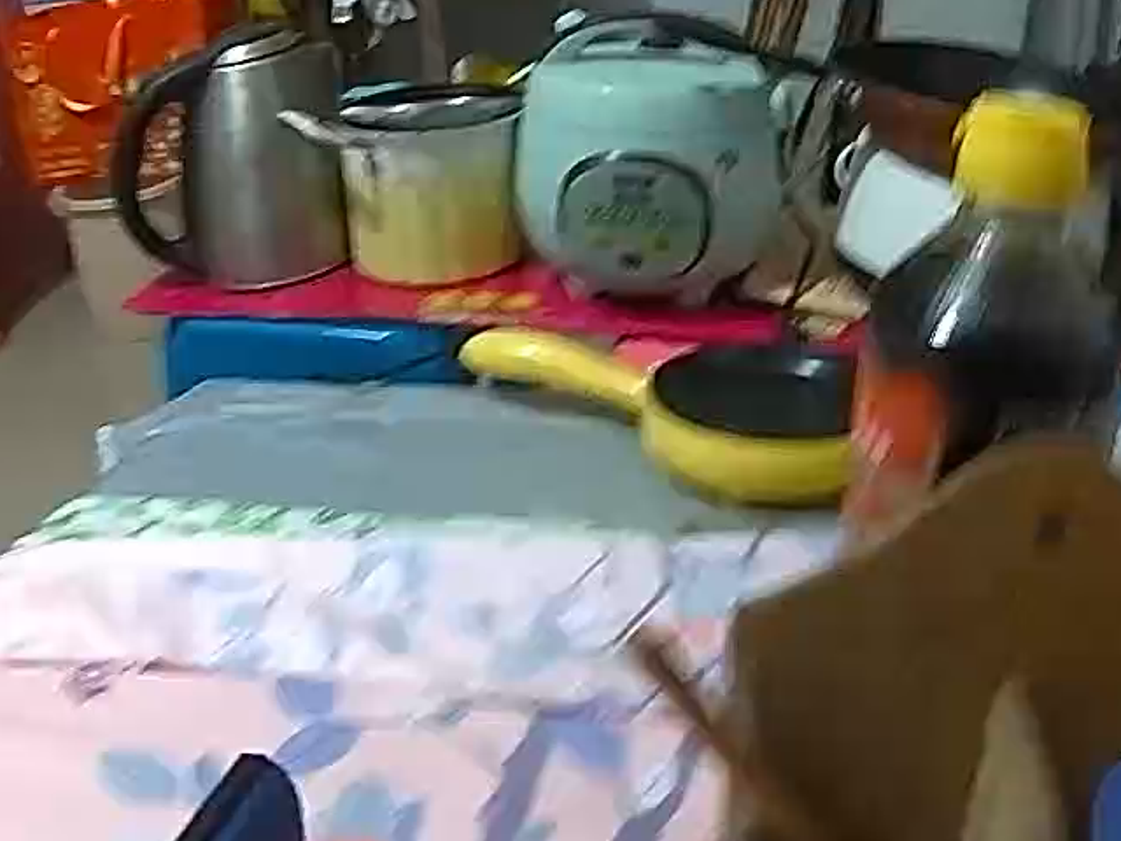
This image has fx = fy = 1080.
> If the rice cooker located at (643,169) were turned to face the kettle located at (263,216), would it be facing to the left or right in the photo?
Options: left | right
left
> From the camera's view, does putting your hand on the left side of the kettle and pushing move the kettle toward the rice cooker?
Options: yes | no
yes
